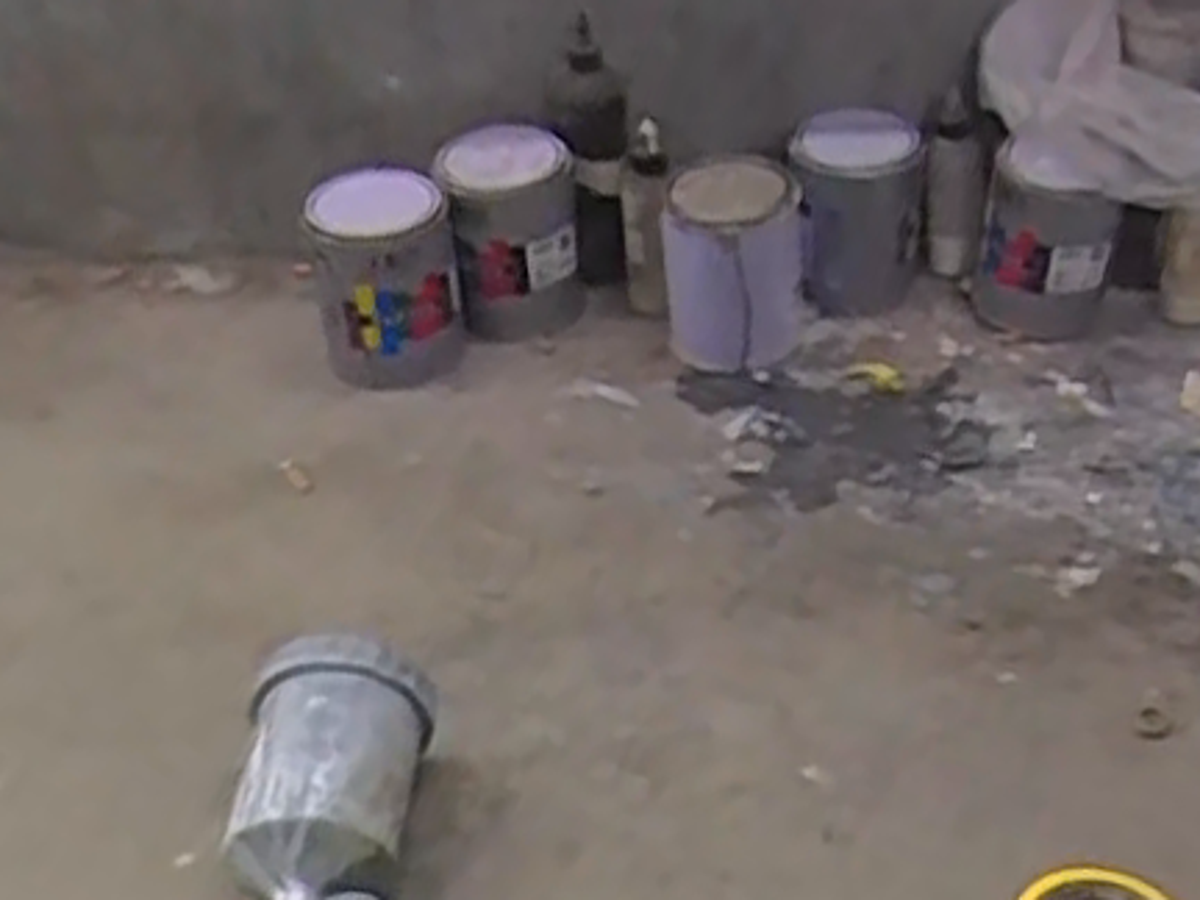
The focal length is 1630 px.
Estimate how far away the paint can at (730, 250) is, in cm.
130.1
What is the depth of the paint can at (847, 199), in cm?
135.5
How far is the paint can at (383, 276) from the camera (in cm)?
124.4
